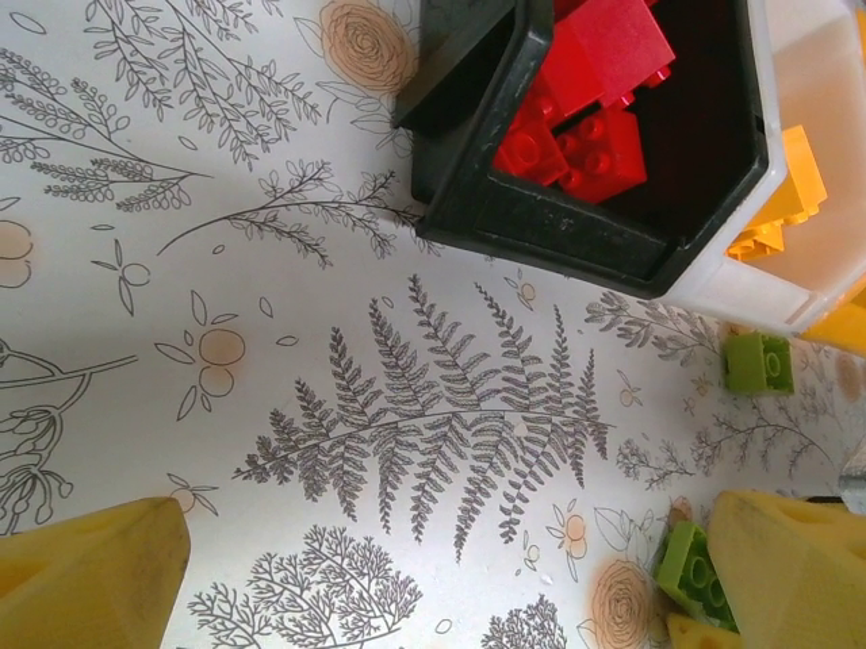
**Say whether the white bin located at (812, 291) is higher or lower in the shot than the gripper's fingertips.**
higher

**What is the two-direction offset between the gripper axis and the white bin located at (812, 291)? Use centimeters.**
right by 19.4 cm, down by 3.1 cm

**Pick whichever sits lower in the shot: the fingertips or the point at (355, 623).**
the point at (355, 623)

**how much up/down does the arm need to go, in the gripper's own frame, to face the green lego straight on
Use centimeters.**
down by 12.5 cm

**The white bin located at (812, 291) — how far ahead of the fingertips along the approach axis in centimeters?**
18.5 cm

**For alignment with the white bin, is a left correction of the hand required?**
no

